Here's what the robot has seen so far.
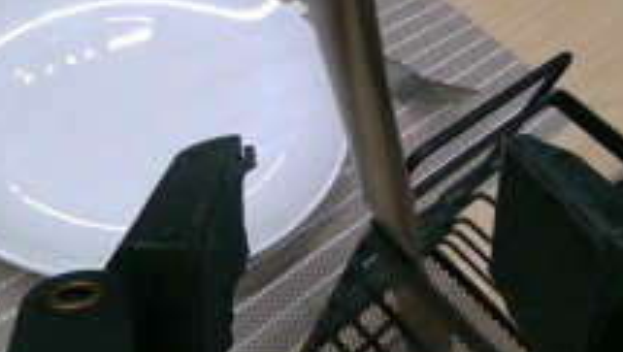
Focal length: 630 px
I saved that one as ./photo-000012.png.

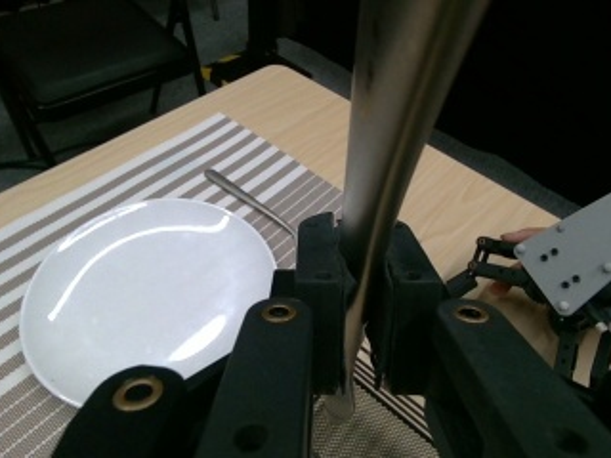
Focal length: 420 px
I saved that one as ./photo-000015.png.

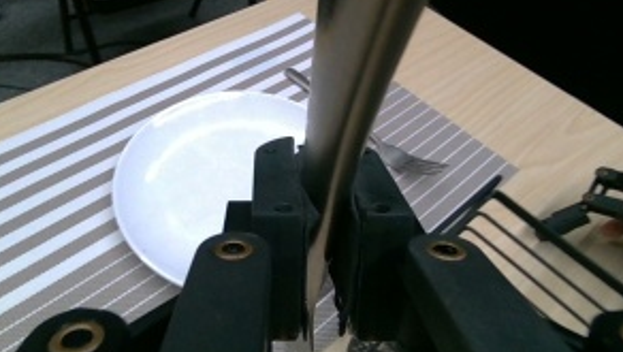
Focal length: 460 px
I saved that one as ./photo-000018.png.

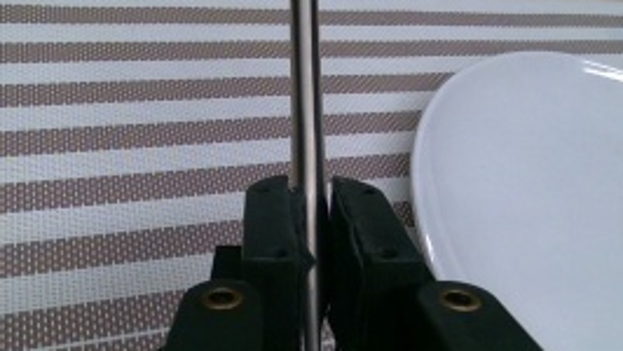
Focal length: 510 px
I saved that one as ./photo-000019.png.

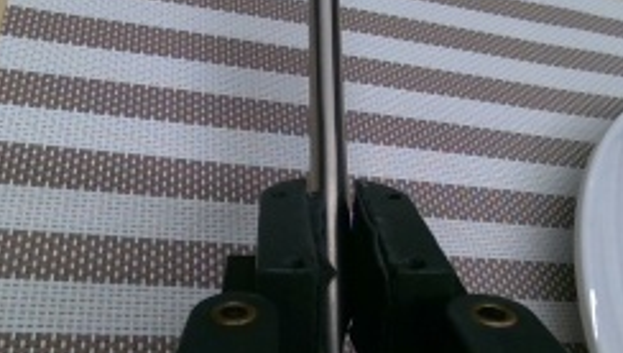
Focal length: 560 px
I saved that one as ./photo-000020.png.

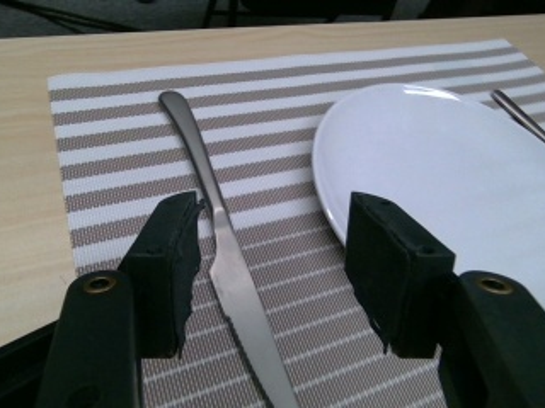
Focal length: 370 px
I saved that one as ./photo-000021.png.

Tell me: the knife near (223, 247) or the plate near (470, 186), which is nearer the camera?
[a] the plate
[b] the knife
b
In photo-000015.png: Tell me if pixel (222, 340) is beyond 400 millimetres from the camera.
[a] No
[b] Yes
a
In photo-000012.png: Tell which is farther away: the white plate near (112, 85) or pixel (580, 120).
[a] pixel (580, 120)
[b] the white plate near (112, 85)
b
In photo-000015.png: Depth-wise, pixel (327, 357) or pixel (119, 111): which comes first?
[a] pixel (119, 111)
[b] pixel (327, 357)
b
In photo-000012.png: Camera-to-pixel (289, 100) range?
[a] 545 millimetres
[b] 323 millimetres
b
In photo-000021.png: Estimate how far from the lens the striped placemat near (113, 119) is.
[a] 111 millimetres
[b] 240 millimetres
b
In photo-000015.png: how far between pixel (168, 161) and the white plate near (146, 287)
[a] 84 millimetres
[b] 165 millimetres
b
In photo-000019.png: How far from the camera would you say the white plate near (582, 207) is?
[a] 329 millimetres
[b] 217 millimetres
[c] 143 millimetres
b
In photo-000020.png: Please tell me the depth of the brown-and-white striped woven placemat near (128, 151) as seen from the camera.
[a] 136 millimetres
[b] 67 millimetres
a
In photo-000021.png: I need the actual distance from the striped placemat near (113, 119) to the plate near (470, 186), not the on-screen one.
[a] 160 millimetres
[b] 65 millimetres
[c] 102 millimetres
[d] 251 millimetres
d
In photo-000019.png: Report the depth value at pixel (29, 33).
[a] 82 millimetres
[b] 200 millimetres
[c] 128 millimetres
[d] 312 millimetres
b
